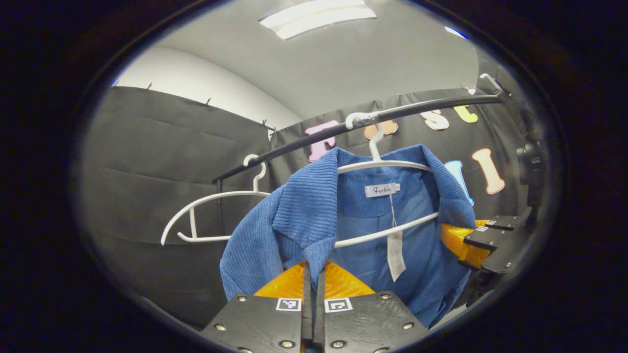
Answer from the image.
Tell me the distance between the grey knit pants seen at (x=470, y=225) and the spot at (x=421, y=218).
grey knit pants not found
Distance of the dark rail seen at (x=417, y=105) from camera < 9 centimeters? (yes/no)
no
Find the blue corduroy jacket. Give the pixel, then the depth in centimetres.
(x=304, y=211), 13.9 centimeters
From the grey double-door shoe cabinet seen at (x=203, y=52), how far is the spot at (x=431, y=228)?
can't see any grey double-door shoe cabinet
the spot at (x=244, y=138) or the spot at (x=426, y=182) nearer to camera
the spot at (x=426, y=182)
